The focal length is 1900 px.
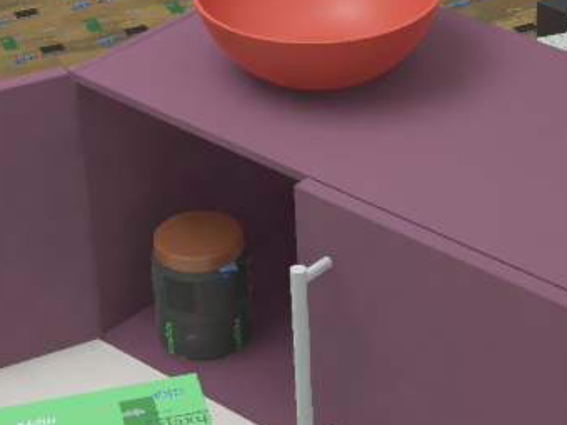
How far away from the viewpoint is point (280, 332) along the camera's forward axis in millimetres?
1581

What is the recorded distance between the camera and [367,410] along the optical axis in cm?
136.1

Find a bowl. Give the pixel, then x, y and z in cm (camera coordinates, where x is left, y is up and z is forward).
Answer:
(317, 7), at (-2.7, 16.2, 149.9)

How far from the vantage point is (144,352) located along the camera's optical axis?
1567mm

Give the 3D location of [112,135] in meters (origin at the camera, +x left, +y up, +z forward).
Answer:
(0.135, 0.061, 1.514)

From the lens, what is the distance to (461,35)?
4.874ft

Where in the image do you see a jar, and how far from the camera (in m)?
(202,285), 1.507 m

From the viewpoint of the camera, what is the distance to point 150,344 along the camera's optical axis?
5.170 feet

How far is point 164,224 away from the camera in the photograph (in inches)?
60.64

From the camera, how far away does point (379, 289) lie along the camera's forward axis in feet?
4.244

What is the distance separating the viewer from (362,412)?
1366 millimetres
